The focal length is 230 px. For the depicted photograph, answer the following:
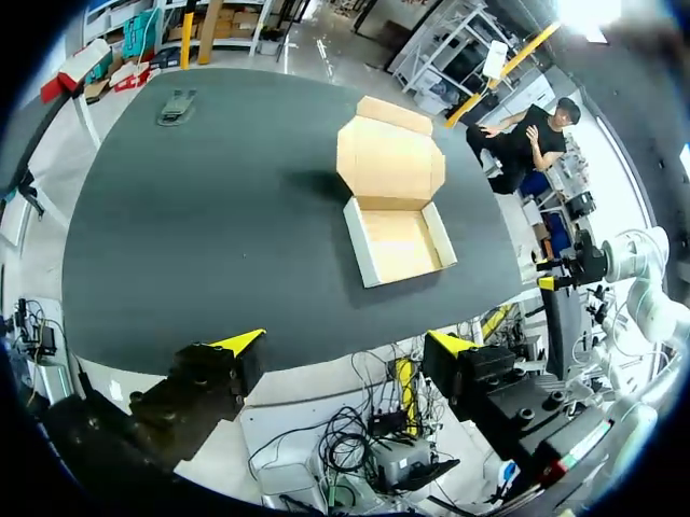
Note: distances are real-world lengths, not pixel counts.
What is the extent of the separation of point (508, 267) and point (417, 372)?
85.2cm

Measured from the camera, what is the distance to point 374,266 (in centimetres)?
32.6

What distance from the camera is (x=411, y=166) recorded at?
0.399 meters

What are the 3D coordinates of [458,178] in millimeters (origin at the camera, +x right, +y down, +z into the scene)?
(349, -233, 624)

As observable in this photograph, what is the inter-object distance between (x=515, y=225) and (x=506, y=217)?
0.308 meters

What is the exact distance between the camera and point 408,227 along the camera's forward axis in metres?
0.438

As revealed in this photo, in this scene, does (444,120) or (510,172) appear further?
(444,120)

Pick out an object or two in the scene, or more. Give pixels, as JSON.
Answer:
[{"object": "dark metal phone stand", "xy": [176, 106]}]

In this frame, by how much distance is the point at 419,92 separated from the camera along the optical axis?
7.906 ft

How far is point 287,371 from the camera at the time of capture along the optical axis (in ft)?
2.896

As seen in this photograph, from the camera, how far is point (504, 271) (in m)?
0.574

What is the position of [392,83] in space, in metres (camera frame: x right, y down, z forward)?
(0.652, -2.402, 2.526)

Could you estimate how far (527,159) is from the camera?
1.197 m

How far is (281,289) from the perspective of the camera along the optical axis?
0.300 metres

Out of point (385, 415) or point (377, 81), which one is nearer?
point (385, 415)

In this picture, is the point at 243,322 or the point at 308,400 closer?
the point at 243,322

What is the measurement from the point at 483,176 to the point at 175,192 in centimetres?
95.2

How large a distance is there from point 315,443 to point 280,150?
42.98 inches
